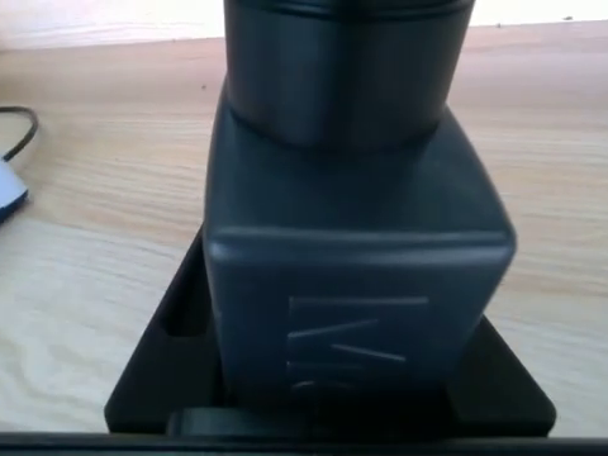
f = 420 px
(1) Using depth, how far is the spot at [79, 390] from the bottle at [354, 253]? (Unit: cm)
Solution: roughly 18.0 centimeters
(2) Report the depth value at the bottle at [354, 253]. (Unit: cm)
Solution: The depth is 5.2 centimeters.
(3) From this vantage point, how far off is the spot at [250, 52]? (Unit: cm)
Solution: Depth: 5.8 centimeters.
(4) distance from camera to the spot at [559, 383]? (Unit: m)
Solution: 0.162 meters from the camera.
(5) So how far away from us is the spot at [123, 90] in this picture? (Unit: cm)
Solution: 42.0 centimeters from the camera.
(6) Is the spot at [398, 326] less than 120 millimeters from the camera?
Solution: Yes
